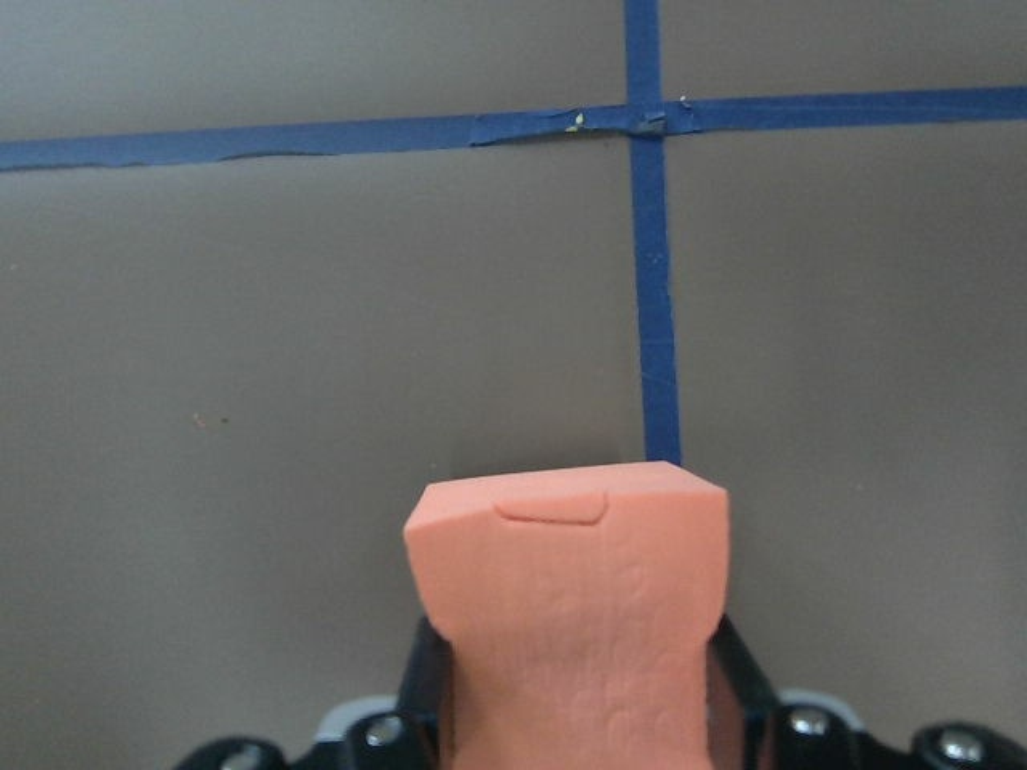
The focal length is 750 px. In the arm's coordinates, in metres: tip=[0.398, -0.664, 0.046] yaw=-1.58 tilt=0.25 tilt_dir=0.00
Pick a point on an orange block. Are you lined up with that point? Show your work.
Orange block: pixel (572, 584)
Going straight down, the gripper lands at: (572, 655)
Error right in the picture ≈ 0.000 m
Error up in the picture ≈ 0.017 m
Picture right, in the arm's axes = (cos(yaw), sin(yaw)) = (cos(-1.58), sin(-1.58)) = (-0.009, -1.000)
Picture up, in the arm's axes = (-sin(yaw), cos(yaw)) = (1.000, -0.009)
Move = error right × picture right + error up × picture up = 0.000 × (-0.009, -1.000) + 0.017 × (1.000, -0.009) = (0.017, 0.000) m
Target = tip + move = (0.398, -0.664) + (0.017, 0.000) = (0.415, -0.664) m
Length of the move = √(0.017² + 0.000²) = 0.017 m
Lined up (within 0.02 m)? 0.017 < 0.02, so yes
